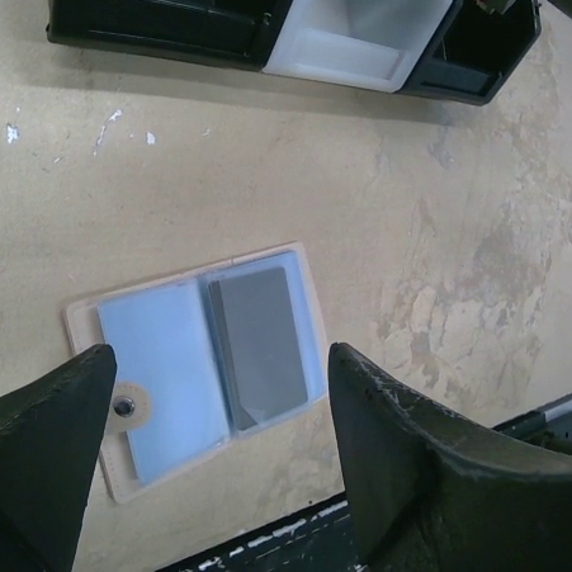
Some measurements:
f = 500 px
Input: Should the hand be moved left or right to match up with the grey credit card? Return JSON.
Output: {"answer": "right"}
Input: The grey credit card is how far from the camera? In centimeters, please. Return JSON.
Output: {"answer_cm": 28.8}
